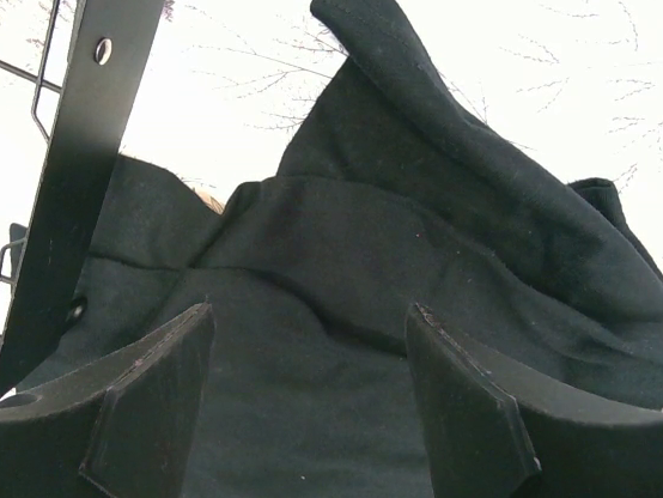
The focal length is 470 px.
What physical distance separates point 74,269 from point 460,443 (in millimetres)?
170

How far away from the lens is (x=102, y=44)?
0.138m

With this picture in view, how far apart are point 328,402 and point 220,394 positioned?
5.4 cm

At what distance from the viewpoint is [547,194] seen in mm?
162

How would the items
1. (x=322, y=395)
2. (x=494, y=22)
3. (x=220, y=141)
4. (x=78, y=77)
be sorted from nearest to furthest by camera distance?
(x=78, y=77), (x=494, y=22), (x=220, y=141), (x=322, y=395)

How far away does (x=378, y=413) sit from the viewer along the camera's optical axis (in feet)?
0.745

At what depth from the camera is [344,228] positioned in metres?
0.201

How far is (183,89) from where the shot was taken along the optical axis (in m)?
0.196

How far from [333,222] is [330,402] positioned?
9.2cm

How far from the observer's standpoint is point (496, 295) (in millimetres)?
197

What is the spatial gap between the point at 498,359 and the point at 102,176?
156 mm

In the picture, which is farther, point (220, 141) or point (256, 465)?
point (256, 465)

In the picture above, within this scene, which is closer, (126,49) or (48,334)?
(126,49)

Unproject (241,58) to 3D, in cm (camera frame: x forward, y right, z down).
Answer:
(19.1, -3.7, -7.8)

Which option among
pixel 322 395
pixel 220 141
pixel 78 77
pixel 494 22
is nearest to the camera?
pixel 78 77

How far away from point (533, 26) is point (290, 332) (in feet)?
0.524

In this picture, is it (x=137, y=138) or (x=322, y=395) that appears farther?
(x=322, y=395)

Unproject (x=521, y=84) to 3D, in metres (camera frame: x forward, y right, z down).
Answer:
(0.187, 0.074, -0.065)

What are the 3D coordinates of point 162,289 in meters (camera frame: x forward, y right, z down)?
(0.219, -0.080, 0.019)

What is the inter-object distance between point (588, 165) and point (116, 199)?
8.03 inches

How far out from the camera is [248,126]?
0.200 m

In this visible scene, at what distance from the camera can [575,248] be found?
6.78 inches

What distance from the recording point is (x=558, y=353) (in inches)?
8.02
